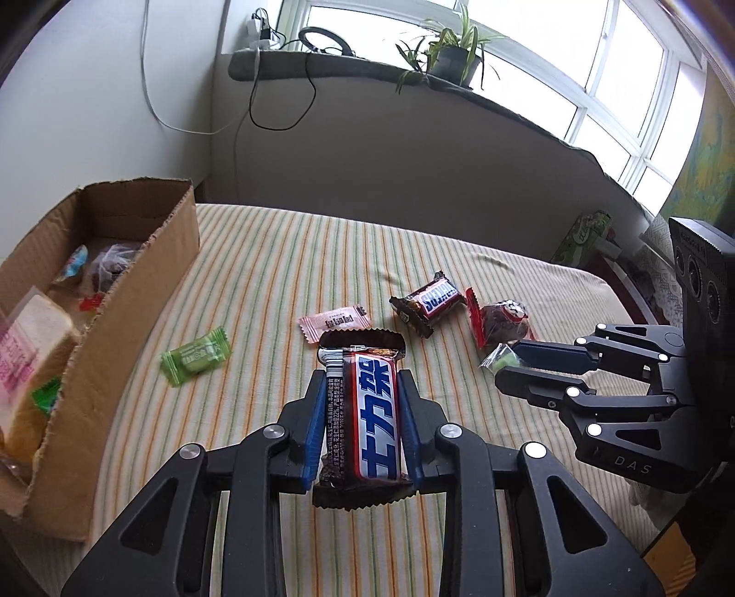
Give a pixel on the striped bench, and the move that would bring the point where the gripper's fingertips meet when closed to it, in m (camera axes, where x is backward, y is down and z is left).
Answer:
(285, 257), offset (-0.103, -0.076, 0.065)

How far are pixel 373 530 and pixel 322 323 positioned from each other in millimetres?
135

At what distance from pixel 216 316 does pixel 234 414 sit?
0.074m

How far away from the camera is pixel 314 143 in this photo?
22.04 inches

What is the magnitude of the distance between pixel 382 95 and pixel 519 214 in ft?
1.676

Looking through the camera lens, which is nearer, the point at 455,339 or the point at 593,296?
the point at 455,339

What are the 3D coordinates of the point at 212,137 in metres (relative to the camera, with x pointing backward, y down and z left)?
(-0.518, -0.404, 0.357)

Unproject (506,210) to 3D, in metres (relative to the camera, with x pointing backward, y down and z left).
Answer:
(-0.700, -0.273, -0.416)

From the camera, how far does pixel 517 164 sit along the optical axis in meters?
0.594

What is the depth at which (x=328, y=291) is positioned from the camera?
0.717 feet

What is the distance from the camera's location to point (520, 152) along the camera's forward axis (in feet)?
1.867

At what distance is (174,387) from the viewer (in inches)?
5.45

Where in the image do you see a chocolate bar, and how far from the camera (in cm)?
[365,420], 9.9 cm

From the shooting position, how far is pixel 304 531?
4.09 inches

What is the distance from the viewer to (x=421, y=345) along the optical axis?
0.667 ft

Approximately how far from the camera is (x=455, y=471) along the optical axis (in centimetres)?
6.4

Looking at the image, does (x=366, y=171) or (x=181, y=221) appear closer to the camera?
(x=181, y=221)

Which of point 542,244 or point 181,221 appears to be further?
point 542,244

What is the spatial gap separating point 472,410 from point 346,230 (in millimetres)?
206
